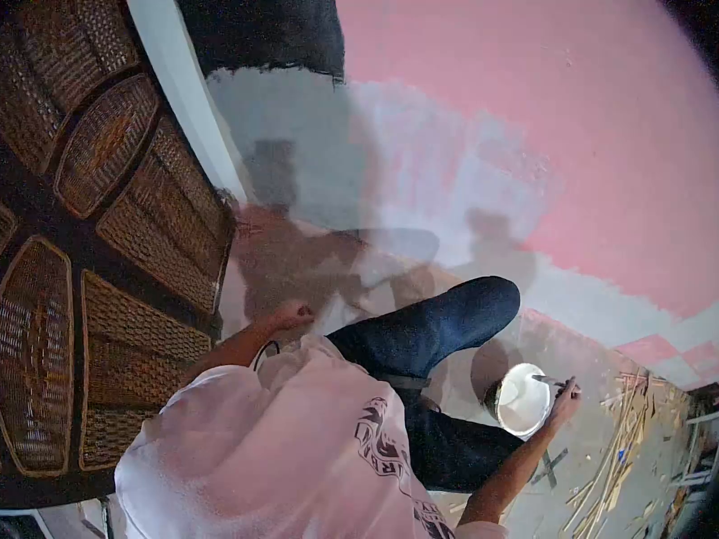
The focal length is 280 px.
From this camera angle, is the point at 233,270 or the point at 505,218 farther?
the point at 233,270

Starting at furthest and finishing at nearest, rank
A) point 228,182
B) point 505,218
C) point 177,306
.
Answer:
1. point 228,182
2. point 505,218
3. point 177,306

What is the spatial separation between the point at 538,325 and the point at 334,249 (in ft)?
3.758

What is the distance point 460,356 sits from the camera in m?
1.121

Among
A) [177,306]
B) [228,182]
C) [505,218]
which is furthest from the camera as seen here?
[228,182]

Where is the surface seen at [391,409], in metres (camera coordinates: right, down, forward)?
(0.046, 0.190, 0.341)

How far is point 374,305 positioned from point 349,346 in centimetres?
72.3

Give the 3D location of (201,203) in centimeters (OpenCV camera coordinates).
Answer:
(-58.0, -25.1, 88.3)

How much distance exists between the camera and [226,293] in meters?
1.224

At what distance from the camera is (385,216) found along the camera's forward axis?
113.2cm

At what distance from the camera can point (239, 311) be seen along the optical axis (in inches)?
48.62

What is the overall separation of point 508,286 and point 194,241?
3.258 feet

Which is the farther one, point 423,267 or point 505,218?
point 423,267

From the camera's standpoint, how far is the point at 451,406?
1.036 metres

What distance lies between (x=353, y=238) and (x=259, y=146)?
59.5 centimetres

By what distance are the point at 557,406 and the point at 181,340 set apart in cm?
112.8

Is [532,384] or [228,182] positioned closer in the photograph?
[532,384]

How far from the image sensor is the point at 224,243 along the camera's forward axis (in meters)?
1.138

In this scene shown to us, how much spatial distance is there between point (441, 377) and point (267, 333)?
0.834 m

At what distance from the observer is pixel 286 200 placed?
126.3cm

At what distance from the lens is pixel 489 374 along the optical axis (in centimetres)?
113.1

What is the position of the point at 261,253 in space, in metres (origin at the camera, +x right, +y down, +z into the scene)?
(-0.478, -0.080, 1.284)

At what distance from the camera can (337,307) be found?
4.035ft
